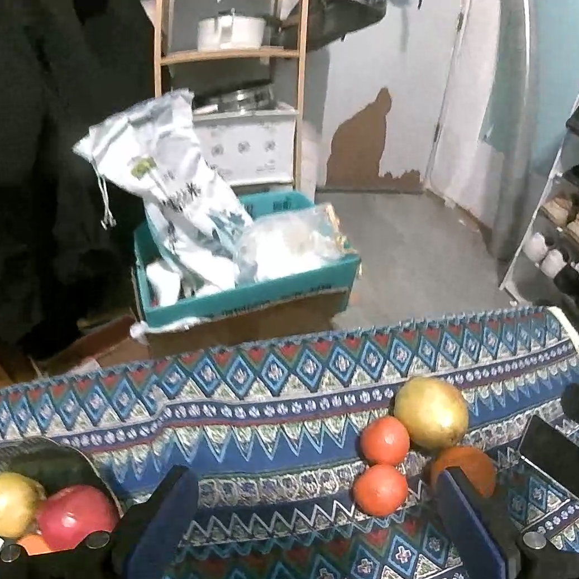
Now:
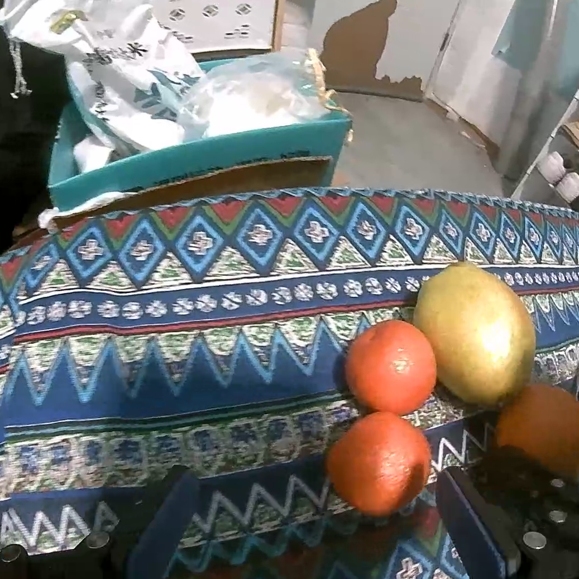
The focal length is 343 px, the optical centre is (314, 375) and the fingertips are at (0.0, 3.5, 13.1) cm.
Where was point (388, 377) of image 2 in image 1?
[384, 446]
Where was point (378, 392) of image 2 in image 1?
[379, 454]
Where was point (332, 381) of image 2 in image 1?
[354, 450]
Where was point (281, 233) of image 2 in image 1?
[322, 365]
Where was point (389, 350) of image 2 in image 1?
[383, 432]
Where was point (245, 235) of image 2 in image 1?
[301, 367]
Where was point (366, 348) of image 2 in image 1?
[371, 432]
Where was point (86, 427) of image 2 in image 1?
[222, 475]
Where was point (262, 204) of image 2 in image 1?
[308, 347]
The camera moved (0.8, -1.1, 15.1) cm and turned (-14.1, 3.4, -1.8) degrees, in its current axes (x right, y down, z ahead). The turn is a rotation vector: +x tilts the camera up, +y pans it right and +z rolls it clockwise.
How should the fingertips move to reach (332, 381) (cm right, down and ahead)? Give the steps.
Same point in image 1: (354, 450)
Lens distortion: too large to triangulate
Depth ≈ 18.4 cm
Right of the camera = (x − centre x) × depth / focal length = (332 − 314) × 18.4 / 343 = 1.0 cm
Down from the camera = (y − centre y) × depth / focal length = (381 − 375) × 18.4 / 343 = 0.3 cm
From the fingertips = (right, down, depth) − fingertips = (1.0, 0.3, 18.4) − (0.0, 3.5, 13.1) = (1.0, -3.2, 5.3) cm
Would the fingertips close on that exact spot? no
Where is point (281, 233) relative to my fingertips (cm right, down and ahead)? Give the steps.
Same point in image 1: (322, 365)
Lens distortion: too large to triangulate
Depth ≈ 19.9 cm
Right of the camera ≈ -2.1 cm
Down from the camera ≈ -8.8 cm
From the fingertips = (right, down, depth) − fingertips = (-2.1, -8.8, 19.9) − (0.0, 3.5, 13.1) = (-2.1, -12.3, 6.8) cm
Would the fingertips close on that exact spot? no
